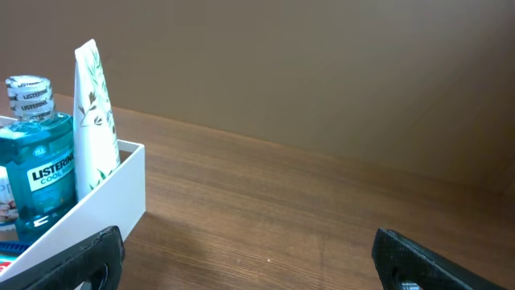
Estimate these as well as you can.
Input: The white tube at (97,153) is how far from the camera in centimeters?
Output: roughly 25.9 cm
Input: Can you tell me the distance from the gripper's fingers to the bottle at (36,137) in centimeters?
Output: roughly 24.2 cm
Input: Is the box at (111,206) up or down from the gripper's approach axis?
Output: down
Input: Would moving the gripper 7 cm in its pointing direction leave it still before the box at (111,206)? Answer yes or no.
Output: yes
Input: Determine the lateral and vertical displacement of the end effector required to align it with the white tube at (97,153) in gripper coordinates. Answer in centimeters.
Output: 15.8 cm left / 4.5 cm down
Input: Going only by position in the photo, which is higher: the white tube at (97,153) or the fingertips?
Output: the white tube at (97,153)
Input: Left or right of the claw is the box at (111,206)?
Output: left
